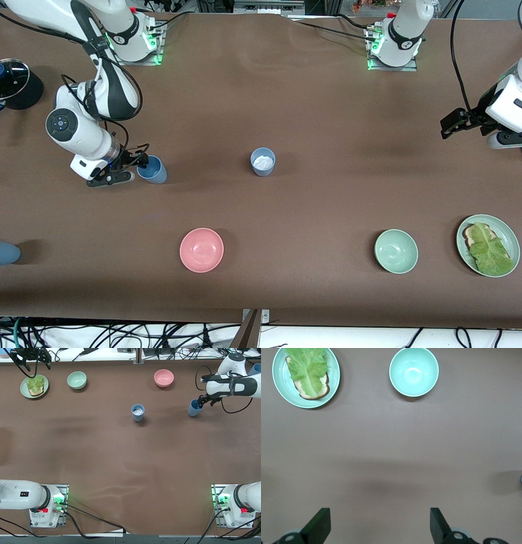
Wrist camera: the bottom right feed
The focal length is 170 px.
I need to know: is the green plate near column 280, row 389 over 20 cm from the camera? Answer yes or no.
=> Yes.
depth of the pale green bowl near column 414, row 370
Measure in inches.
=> 20 in.
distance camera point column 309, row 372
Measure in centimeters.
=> 49 cm.
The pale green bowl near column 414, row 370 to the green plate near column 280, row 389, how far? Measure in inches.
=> 16 in.
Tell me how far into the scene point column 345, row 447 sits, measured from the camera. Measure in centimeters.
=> 55 cm.
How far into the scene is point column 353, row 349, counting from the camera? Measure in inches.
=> 20 in.
